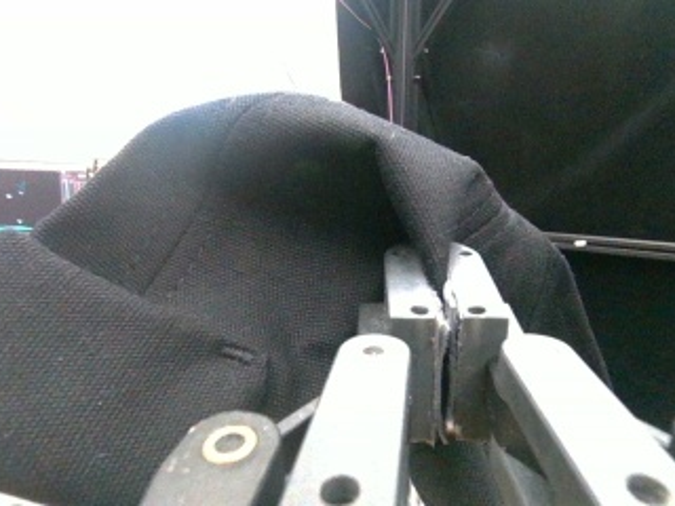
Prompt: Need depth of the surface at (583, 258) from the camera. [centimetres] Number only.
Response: 118

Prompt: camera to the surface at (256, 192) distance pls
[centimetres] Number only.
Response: 13

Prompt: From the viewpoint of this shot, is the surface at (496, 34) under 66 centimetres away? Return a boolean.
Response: False

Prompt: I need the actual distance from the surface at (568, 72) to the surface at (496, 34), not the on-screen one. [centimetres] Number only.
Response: 25

